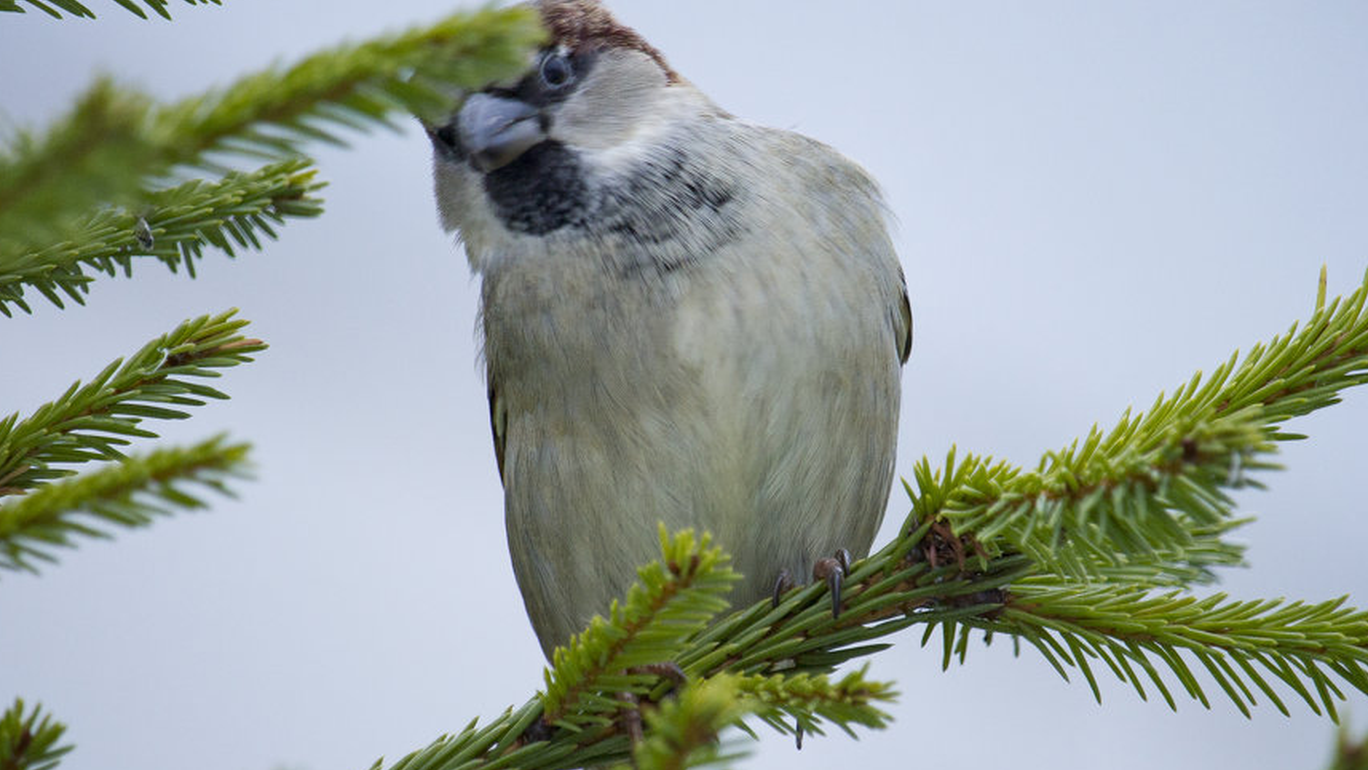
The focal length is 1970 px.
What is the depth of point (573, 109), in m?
0.33
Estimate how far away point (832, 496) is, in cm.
30.2
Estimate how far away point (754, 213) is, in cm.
30.3
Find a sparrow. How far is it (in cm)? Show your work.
Position in the image: (669, 321)
Edge pixels: (554, 0), (767, 591)
Size in the image = √((767 - 554)² + (591 - 0)²) = 628 px
Physical size ≈ 9.8 cm
Distance = focal length × physical size / size in the image = 1970 × 9.8 / 628 = 30.7 cm
